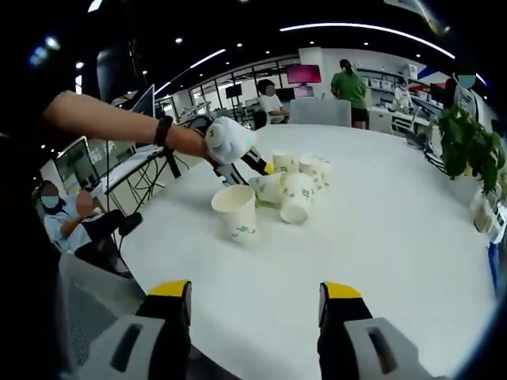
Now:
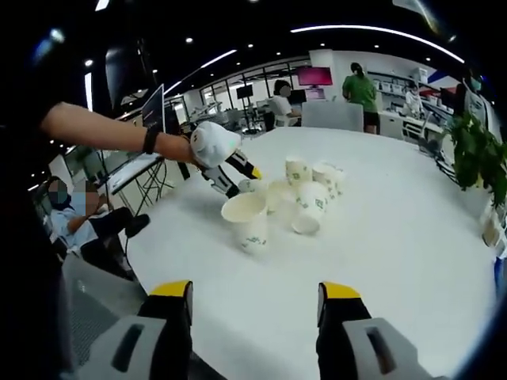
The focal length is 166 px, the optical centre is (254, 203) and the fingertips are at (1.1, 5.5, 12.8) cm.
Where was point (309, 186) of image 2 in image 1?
[296, 177]
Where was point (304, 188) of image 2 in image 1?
[291, 179]
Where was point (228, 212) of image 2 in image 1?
[218, 203]
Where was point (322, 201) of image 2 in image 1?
[309, 191]
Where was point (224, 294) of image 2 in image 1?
[217, 285]
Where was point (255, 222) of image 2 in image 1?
[244, 211]
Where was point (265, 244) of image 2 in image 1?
[255, 233]
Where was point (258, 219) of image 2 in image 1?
[247, 209]
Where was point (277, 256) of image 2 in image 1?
[267, 247]
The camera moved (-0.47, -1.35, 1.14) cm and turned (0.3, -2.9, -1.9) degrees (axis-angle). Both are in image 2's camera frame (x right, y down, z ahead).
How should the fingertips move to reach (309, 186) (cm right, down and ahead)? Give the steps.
Match in image 1: (296, 177)
Lens distortion: small
Without the rotation = (296, 177) rotated by (-0.3, 2.9, 1.9) degrees = (306, 179)
Parallax in y = 179 - 186 = -7 px, too small to triangulate
Depth by eye ≈ 30.9 cm
Right of the camera ≈ 10.6 cm
Down from the camera ≈ -3.3 cm
Offset = (right, down, depth) - fingertips = (10.6, -3.3, 30.9) - (1.1, 5.5, 12.8) = (9.5, -8.8, 18.1) cm
If I closed now, would that point be between the fingertips? no
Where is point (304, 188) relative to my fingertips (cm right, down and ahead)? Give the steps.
Match in image 1: (291, 179)
Lens distortion: small
Without the rotation = (291, 179) rotated by (-0.3, 2.9, 1.9) degrees = (301, 181)
Parallax in y = 181 - 188 = -7 px, too small to triangulate
Depth by eye ≈ 31.0 cm
Right of the camera ≈ 9.6 cm
Down from the camera ≈ -3.0 cm
Offset = (right, down, depth) - fingertips = (9.6, -3.0, 31.0) - (1.1, 5.5, 12.8) = (8.5, -8.5, 18.2) cm
If I closed now, would that point be between the fingertips? no
